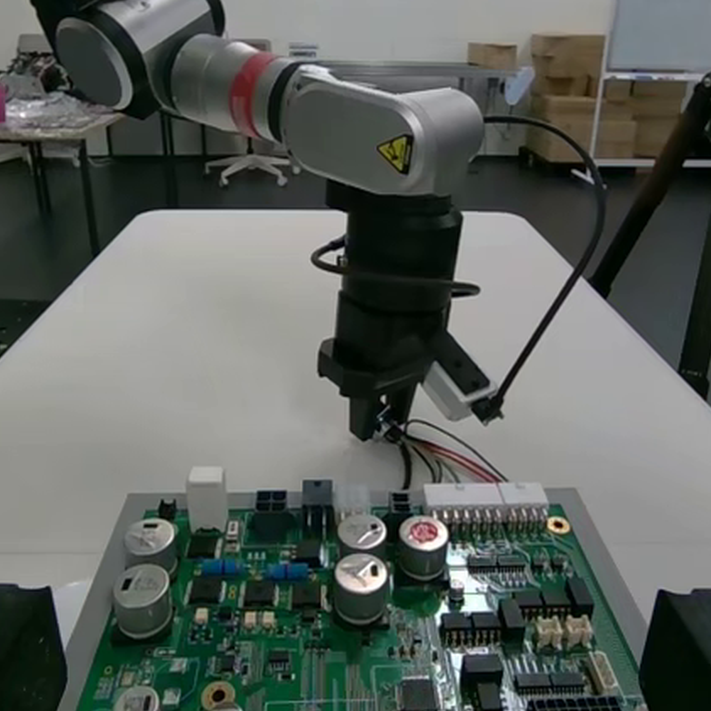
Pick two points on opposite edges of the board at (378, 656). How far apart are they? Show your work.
Physical size ~ 17.0 cm
Endpoints: (93, 656), (632, 656)
Size in pixels = 632 - 93 = 539 px
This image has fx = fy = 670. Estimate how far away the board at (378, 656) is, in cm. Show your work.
Distance from the camera = focal length * physical size / size in pixels = 670 * 17.0 / 539 = 21.1 cm
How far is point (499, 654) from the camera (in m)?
0.211
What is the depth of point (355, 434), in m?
0.536
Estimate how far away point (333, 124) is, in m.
0.440
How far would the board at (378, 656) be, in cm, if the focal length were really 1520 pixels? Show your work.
Distance from the camera = focal length * physical size / size in pixels = 1520 * 17.0 / 539 = 47.9 cm
